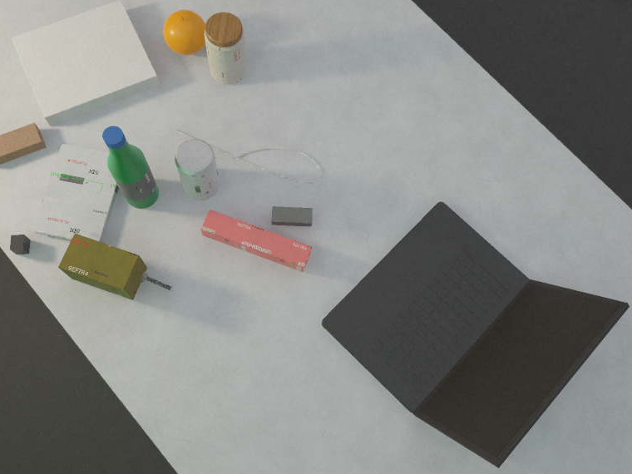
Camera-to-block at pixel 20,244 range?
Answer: The range from the camera to the block at pixel 20,244 is 1090 millimetres.
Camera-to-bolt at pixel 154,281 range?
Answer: The range from the camera to the bolt at pixel 154,281 is 1105 millimetres.
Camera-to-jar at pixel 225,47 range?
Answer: The range from the camera to the jar at pixel 225,47 is 1131 millimetres.
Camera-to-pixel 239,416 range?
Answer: The range from the camera to pixel 239,416 is 1058 millimetres.
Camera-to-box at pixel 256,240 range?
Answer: The range from the camera to the box at pixel 256,240 is 1113 millimetres.
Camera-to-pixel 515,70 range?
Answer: The range from the camera to pixel 515,70 is 2087 millimetres.
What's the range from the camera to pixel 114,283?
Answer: Measured from the camera, pixel 114,283 is 1032 millimetres away.
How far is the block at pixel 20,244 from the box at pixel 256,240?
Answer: Taking depth into account, the block at pixel 20,244 and the box at pixel 256,240 are 399 millimetres apart.
